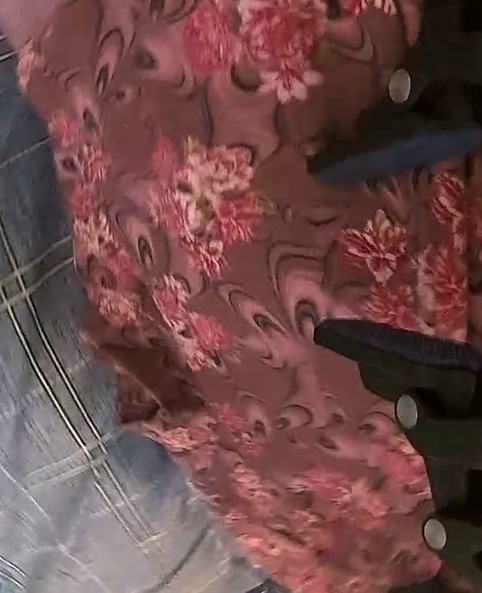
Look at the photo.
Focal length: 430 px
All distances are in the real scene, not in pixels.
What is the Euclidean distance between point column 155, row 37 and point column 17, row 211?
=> They're about 17.2 centimetres apart.
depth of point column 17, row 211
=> Approximately 23.3 centimetres.
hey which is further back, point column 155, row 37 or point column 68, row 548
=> It's point column 68, row 548.
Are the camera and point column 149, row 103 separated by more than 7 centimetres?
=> Yes
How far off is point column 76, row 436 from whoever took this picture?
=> Estimated at 29.7 centimetres.
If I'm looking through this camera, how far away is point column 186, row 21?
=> Estimated at 9.6 centimetres.
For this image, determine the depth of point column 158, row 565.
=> Approximately 38.5 centimetres.
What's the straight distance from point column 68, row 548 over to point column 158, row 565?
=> ~10.9 centimetres
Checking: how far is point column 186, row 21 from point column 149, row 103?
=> I get 3.3 centimetres.
